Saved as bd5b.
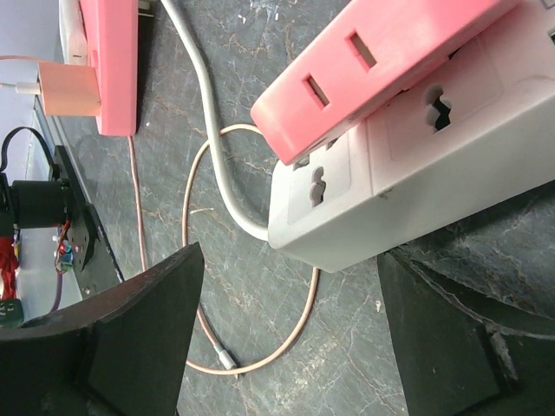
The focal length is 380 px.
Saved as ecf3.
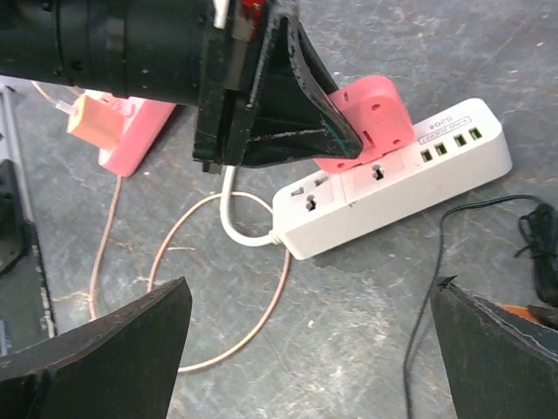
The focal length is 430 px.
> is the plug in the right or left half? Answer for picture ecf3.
right
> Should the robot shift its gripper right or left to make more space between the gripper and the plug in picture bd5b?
right
